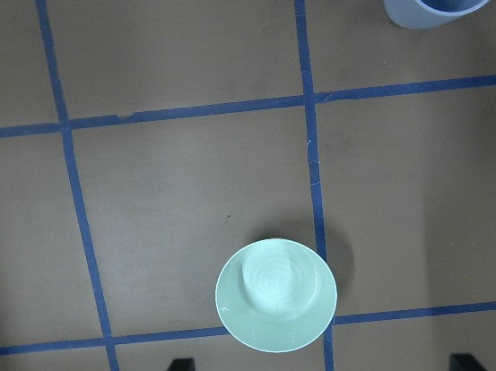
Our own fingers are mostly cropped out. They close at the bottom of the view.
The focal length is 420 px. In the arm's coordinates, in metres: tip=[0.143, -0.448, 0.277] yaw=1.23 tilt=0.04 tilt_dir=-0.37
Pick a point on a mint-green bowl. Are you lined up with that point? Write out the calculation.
Mint-green bowl: at (275, 290)
Going straight down, the gripper lands at: (301, 228)
Error right in the picture ~ -0.028 m
Error up in the picture ~ -0.069 m
Picture right, in the arm's axes = (cos(yaw), sin(yaw)) = (cos(1.23), sin(1.23)) = (0.334, 0.942)
Picture up, in the arm's axes = (-sin(yaw), cos(yaw)) = (-0.942, 0.334)
Move = error right * picture right + error up * picture up = -0.028 * (0.334, 0.942) + (-0.069) * (-0.942, 0.334) = (0.056, -0.049) m
New position = tip + move = (0.143, -0.448) + (0.056, -0.049) = (0.199, -0.497) m
Length of the move = sqrt(0.056**2 + (-0.049)**2) = 0.074 m
Lined up (within 0.02 m)? 0.074 >= 0.02, so no
